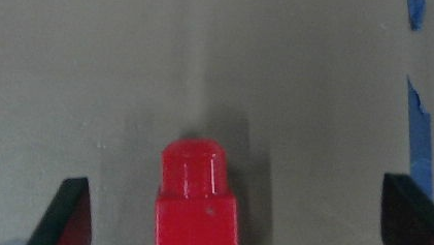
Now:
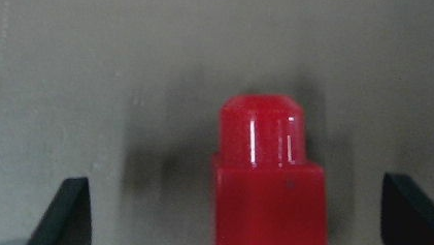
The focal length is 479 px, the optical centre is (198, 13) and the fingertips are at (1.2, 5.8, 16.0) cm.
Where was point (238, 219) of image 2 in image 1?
[174, 238]
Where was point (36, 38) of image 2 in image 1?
[19, 97]
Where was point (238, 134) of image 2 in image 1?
[175, 173]
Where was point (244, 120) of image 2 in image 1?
[179, 161]
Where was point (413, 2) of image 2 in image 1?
[319, 59]
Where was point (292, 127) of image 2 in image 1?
[215, 166]
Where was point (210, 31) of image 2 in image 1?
[157, 87]
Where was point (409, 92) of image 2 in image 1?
[315, 129]
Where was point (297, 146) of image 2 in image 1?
[219, 180]
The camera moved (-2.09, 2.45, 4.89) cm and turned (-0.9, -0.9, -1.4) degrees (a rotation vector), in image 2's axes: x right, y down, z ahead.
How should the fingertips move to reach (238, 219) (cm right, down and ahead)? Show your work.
In image 1: (174, 238)
Lens distortion: small
Corrected for the turn = (174, 238) rotated by (0.9, 0.9, 1.4) degrees = (176, 228)
Parallax in x = 176 - 238 = -62 px
Pixels from centre = 176 - 198 = -22 px
Depth = (focal length × move right - pixels from centre × move ahead) / parallax = (479 × (-2.09) - (-22) × 4.89) / (-62) = (-1001.11 - (-107.58)) / (-62) = -893.53 / (-62) = 14.4 cm
Right of the camera = (x - centre x) × depth / focal length = (238 - 198) × 14.4 / 479 = 1.2 cm
Down from the camera = (y - centre y) × depth / focal length = (219 - 13) × 14.4 / 479 = 6.2 cm
Offset = (right, down, depth) - fingertips = (1.2, 6.2, 14.4) - (1.2, 5.8, 16.0) = (0.0, 0.4, -1.6) cm
Would closing now pinch that exact spot? yes
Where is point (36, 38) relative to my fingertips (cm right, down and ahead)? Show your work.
In image 1: (19, 97)
Lens distortion: small
Corrected for the turn = (19, 97) rotated by (0.9, 0.9, 1.4) degrees = (26, 85)
Parallax in y = 85 - 38 = 47 px
Pixels from centre = 85 - 13 = 72 px
Depth = (focal length × move down - pixels from centre × move ahead) / parallax = (479 × 2.45 - 72 × 4.89) / 47 = (1173.55 - 352.08) / 47 = 821.47 / 47 = 17.5 cm
Right of the camera = (x - centre x) × depth / focal length = (36 - 198) × 17.5 / 479 = -5.9 cm
Down from the camera = (y - centre y) × depth / focal length = (38 - 13) × 17.5 / 479 = 0.9 cm
Offset = (right, down, depth) - fingertips = (-5.9, 0.9, 17.5) - (1.2, 5.8, 16.0) = (-7.1, -4.9, 1.5) cm
Would closing now pinch that exact spot? no
